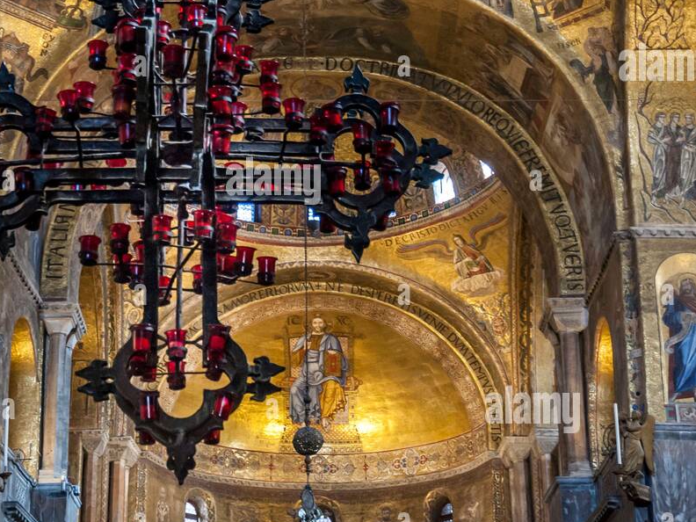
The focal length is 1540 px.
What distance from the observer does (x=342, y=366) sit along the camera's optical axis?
28.3m

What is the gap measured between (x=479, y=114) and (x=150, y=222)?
11436mm

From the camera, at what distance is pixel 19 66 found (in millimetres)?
17861

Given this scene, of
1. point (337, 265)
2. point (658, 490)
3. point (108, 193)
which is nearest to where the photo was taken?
point (108, 193)

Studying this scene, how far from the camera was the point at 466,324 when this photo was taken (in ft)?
86.7

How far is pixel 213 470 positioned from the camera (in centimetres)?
2753

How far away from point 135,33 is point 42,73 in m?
9.21

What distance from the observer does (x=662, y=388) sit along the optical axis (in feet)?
54.8

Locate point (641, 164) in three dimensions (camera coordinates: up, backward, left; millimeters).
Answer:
(1100, -17739, -3341)

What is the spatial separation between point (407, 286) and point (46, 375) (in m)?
8.97

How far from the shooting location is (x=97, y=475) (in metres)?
23.5

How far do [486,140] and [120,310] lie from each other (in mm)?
7073

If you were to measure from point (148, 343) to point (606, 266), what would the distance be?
9455 millimetres

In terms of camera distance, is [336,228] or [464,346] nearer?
[336,228]

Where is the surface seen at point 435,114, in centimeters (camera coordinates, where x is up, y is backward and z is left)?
(200, -2112, -120)

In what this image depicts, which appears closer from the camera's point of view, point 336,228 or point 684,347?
point 336,228

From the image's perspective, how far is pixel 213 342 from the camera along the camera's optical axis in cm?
959

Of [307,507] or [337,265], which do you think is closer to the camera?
[307,507]

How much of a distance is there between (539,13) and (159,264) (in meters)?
10.0

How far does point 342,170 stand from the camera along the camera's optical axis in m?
9.89

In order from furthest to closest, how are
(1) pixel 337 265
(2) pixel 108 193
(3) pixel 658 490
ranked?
1. (1) pixel 337 265
2. (3) pixel 658 490
3. (2) pixel 108 193

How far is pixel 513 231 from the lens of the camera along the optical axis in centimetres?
2512

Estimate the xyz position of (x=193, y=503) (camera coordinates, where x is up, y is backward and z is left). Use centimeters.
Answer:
(-432, -2747, 275)
